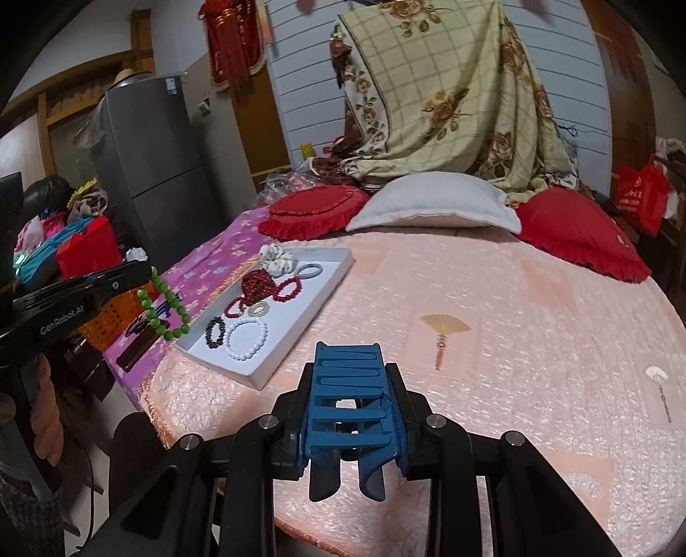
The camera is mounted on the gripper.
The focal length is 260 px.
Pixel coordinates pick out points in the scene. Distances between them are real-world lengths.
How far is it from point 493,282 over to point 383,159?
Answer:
about 846 mm
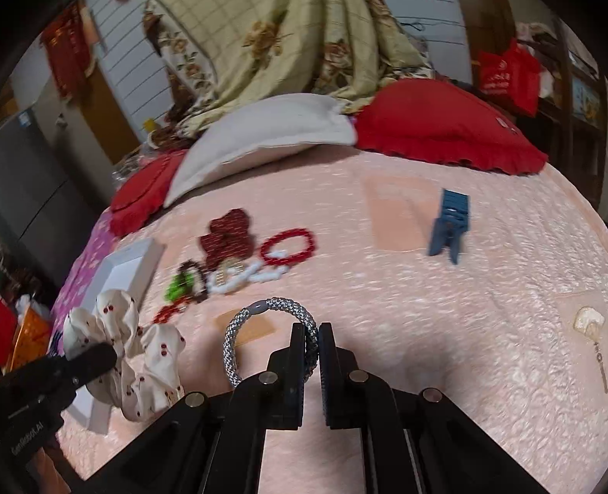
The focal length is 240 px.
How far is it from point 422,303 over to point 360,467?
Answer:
about 147 mm
